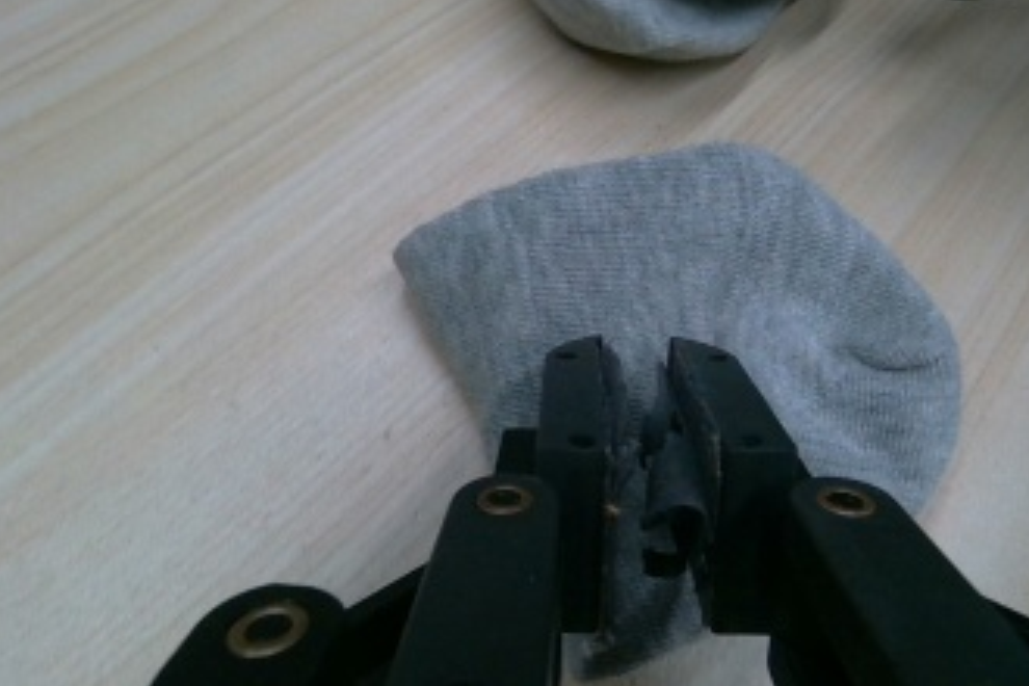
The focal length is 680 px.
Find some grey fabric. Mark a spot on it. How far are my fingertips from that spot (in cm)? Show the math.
Where the fingertips would meet: at (641, 403), depth ~ 11.2 cm
Grey fabric: at (665, 26), depth ~ 14.6 cm
Ahead = object depth - fingertip depth = 14.6 - 11.2 = 3.4 cm
Right of the fingertips ~ 0.9 cm
Down from the fingertips ~ -8.0 cm
Straight-line distance = sqrt(ahead**2 + right**2 + down**2) = sqrt(3.4**2 + 0.9**2 + (-8.0)**2) = 8.7 cm
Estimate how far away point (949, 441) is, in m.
0.109
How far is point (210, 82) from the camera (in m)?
0.145
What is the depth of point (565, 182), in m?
0.107
